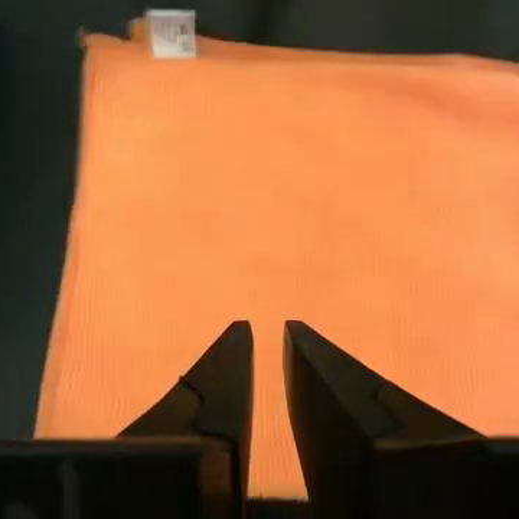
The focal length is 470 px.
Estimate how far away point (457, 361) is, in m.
0.180
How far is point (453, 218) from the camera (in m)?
0.204
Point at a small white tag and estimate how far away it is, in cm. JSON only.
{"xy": [170, 33], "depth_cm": 24.0}
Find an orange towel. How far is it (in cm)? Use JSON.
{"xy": [368, 247], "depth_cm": 19.7}
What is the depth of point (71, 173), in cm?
20.6
